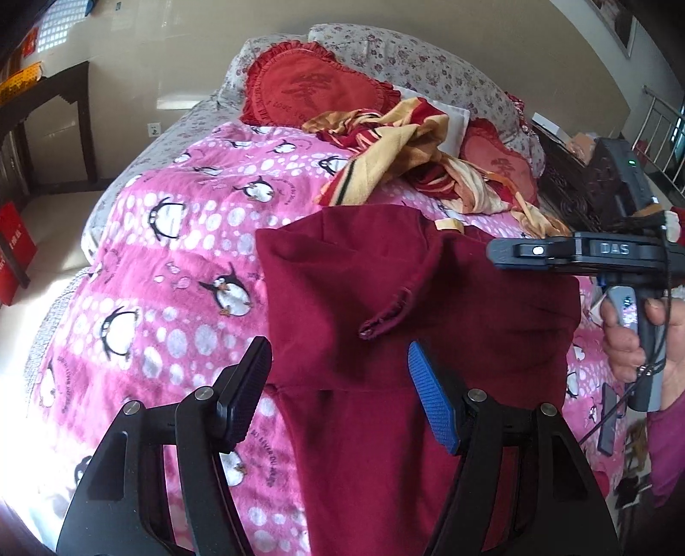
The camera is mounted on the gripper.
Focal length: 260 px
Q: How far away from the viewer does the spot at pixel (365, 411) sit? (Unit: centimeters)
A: ~19.0 cm
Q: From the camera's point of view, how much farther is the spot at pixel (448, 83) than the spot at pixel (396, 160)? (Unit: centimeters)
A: ~35.8 cm
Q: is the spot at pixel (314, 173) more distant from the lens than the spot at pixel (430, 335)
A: yep
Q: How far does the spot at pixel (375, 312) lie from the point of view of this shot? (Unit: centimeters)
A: ~22.7 cm
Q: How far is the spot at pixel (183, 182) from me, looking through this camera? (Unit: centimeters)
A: ~25.8 cm
